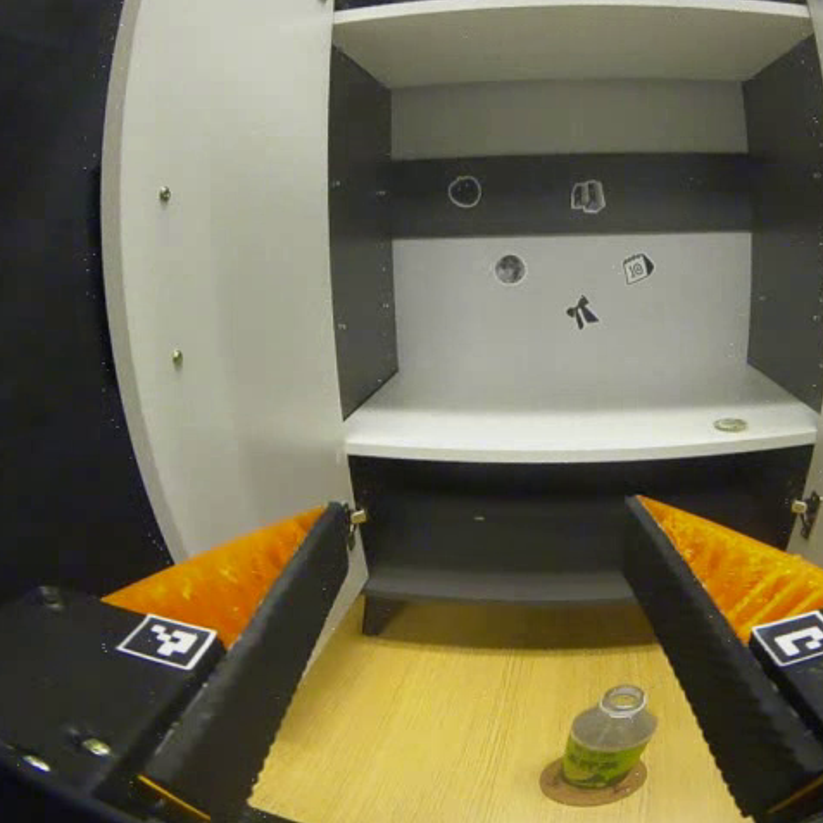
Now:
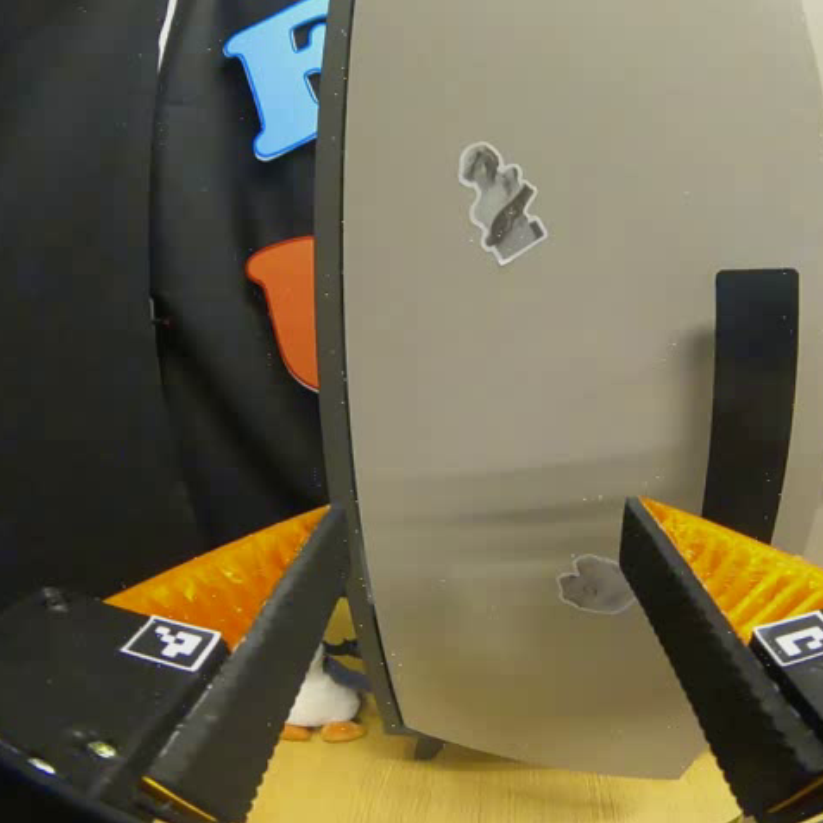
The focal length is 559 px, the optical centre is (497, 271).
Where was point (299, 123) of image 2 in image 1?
hidden
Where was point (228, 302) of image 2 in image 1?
hidden
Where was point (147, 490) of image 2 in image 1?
hidden
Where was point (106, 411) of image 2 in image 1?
hidden
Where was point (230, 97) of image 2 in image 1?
hidden
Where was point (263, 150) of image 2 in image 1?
hidden
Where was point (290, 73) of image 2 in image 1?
hidden
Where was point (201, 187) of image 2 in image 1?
hidden
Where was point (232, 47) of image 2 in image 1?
hidden
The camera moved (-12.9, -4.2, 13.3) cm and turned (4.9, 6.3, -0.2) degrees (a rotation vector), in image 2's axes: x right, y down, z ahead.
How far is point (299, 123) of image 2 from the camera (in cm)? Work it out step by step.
Same point in image 1: hidden, so can't triangulate
Depth ≈ 86.5 cm
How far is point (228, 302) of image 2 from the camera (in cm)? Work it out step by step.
Same point in image 1: hidden, so can't triangulate
Depth ≈ 86.1 cm
